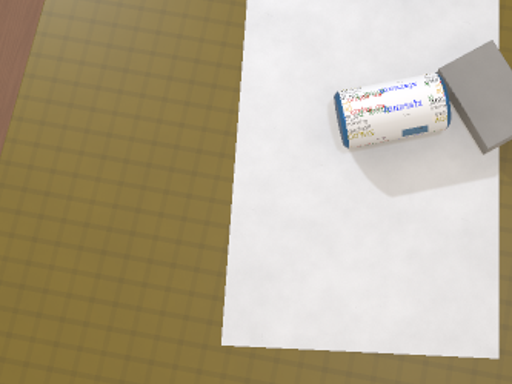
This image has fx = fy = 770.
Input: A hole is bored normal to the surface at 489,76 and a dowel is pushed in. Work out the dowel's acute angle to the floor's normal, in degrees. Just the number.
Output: 0
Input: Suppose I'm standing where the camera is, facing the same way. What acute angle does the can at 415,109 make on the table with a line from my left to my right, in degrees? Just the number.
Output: 10
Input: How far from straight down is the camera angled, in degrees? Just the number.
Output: 12
